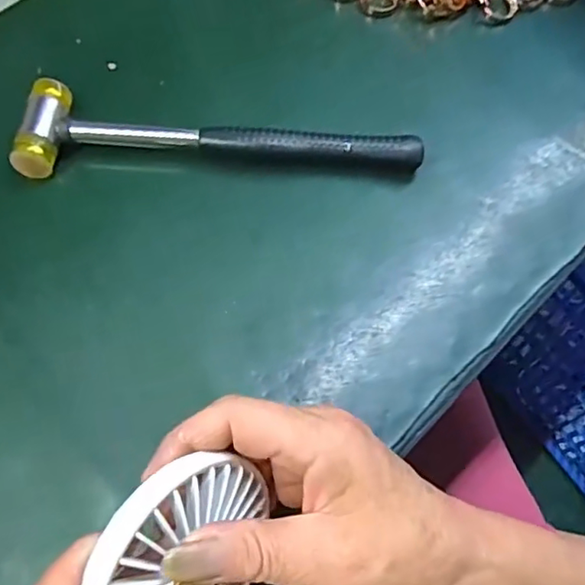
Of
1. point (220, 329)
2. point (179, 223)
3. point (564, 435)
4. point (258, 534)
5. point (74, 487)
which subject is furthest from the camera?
point (564, 435)

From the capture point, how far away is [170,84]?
1.304ft

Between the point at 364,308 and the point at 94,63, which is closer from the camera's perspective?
the point at 364,308

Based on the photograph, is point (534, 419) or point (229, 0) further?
point (534, 419)

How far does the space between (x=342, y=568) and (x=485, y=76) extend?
34.5 centimetres

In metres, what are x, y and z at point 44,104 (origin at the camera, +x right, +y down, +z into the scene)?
(-0.151, -0.114, 0.354)

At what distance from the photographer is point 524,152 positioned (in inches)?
14.75

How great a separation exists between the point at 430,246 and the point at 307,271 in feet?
0.248

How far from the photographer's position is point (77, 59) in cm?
40.0

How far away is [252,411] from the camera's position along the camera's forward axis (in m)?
0.212

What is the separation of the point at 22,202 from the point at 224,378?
17.4cm

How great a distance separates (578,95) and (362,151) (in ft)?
0.535

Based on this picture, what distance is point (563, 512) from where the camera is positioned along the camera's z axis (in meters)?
0.985

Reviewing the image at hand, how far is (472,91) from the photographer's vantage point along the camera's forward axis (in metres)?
0.404

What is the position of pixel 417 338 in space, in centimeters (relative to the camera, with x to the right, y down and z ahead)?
(6.8, 2.5, 31.6)

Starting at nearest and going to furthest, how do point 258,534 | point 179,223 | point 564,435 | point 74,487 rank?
point 258,534, point 74,487, point 179,223, point 564,435

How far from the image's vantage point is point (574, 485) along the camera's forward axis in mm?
973

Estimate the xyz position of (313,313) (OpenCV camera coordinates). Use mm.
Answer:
(11, 12, 322)

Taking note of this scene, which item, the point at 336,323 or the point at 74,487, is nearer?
the point at 74,487

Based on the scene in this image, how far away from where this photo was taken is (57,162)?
0.366 metres

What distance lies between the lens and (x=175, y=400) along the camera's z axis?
293mm

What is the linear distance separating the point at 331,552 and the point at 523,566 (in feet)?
0.271

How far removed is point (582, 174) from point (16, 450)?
1.166 feet
